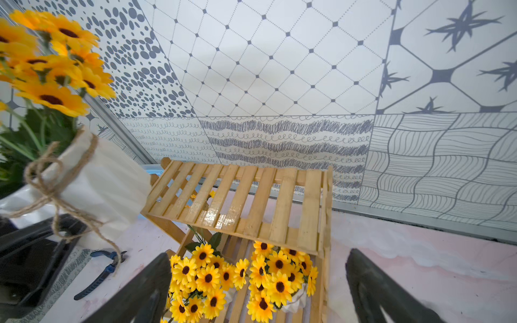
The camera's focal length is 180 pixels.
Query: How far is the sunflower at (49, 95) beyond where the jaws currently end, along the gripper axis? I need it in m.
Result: 0.082 m.
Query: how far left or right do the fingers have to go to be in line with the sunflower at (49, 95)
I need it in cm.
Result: Left by 16.2 cm.
